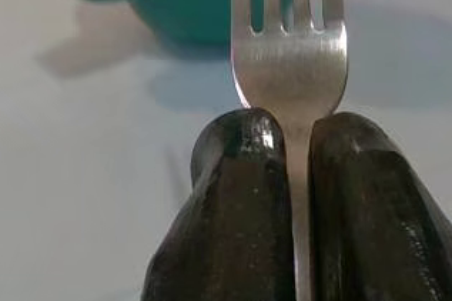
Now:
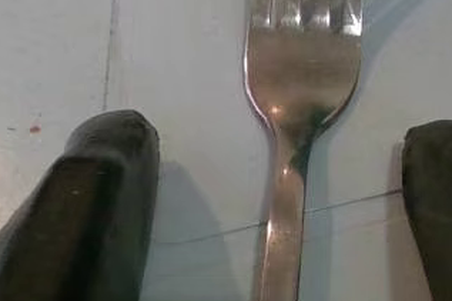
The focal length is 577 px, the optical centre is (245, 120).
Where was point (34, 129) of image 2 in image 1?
out of view
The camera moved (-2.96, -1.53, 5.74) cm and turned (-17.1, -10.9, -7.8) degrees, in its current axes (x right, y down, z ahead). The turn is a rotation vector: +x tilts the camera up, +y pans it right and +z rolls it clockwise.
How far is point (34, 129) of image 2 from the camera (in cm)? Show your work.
Same point in image 1: out of view, so can't triangulate
Depth by eye ≈ 11.8 cm
